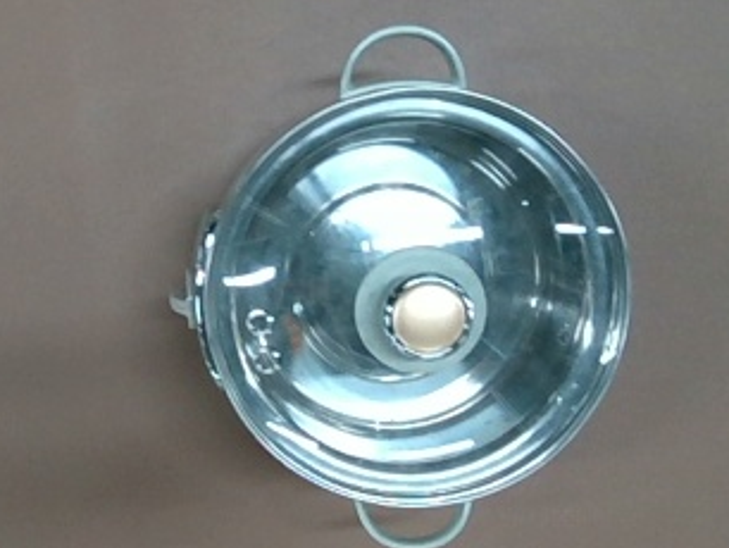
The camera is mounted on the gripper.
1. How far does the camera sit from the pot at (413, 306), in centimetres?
~48.2 cm.
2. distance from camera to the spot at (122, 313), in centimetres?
~65.1 cm.
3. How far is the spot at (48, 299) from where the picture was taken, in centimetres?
~64.4 cm.
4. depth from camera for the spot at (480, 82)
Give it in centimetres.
~66.0 cm.
